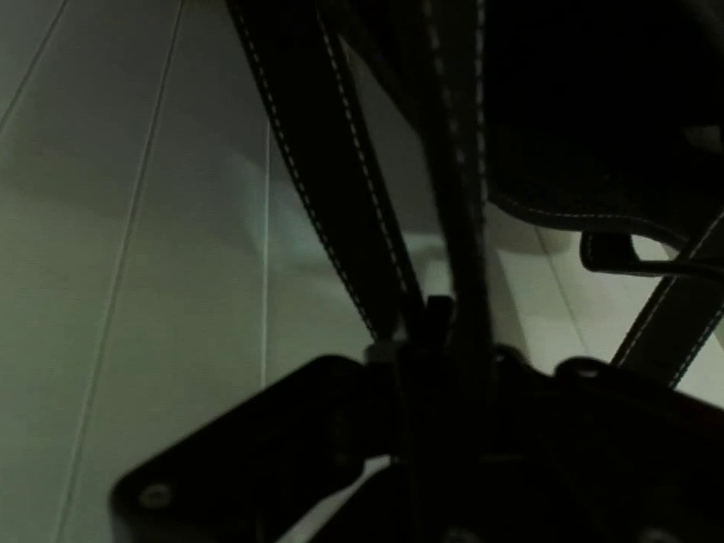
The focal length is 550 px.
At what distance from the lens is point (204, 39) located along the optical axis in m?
0.456

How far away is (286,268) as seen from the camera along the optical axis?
34.5cm

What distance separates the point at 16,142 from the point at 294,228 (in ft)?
0.564

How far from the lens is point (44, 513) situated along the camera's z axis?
8.19 inches

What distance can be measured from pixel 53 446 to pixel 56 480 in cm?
1.4

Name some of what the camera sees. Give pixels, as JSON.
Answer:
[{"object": "straps", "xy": [324, 151]}]

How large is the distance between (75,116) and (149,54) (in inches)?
3.95

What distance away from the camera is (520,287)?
17.22 inches

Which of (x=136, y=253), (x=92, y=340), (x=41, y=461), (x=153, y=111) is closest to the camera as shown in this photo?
(x=41, y=461)

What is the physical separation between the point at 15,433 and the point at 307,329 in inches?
6.14

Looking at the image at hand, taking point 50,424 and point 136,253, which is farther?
point 136,253

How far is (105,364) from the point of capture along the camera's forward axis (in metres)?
0.254

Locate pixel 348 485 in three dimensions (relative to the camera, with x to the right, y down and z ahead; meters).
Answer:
(-0.003, 0.047, 0.122)

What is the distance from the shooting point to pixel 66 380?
0.241 m

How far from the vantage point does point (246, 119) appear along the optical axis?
0.417 meters

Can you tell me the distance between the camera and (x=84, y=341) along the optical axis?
10.04 inches

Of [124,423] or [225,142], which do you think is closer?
[124,423]

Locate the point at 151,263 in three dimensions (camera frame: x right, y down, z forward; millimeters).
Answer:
(-116, -4, 298)
